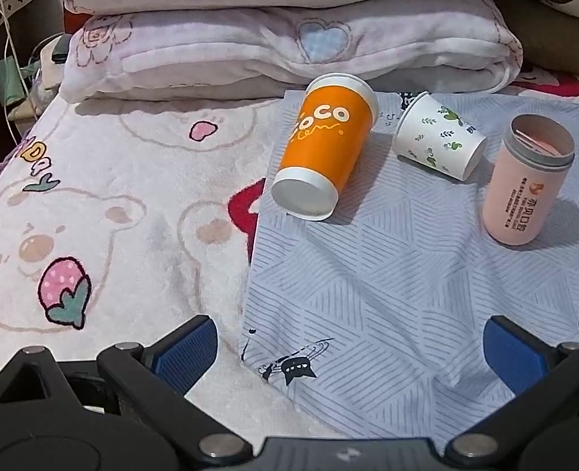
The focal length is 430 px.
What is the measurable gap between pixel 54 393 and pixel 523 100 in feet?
1.981

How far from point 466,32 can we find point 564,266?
1.053ft

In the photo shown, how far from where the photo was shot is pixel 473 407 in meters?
0.279

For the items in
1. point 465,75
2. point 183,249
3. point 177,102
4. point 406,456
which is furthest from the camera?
point 177,102

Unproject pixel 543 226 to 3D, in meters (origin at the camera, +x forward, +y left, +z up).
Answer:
(0.347, -0.232, 0.007)

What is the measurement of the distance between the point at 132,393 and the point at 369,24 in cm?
52.7

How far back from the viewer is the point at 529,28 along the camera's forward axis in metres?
0.559

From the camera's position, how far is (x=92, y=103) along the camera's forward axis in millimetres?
587

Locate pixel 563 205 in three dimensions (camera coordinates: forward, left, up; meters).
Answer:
(0.395, -0.292, 0.030)

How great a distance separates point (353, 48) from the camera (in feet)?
1.668

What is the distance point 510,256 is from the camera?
1.186 feet

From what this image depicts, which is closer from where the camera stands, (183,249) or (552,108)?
(183,249)

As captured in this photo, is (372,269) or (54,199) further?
(54,199)

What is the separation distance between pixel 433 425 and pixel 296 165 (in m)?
0.245

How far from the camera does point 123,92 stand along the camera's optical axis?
22.22 inches

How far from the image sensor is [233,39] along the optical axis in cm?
50.0

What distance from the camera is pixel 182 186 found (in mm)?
472

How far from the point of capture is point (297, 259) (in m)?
0.386

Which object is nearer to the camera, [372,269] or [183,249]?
[372,269]

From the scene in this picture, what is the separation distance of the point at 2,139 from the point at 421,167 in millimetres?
1175

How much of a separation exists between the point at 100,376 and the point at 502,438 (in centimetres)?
8.5

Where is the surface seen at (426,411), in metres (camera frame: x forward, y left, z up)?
(0.283, -0.096, -0.129)

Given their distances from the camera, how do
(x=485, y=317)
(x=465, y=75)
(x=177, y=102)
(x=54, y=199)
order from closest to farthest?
(x=485, y=317)
(x=54, y=199)
(x=465, y=75)
(x=177, y=102)
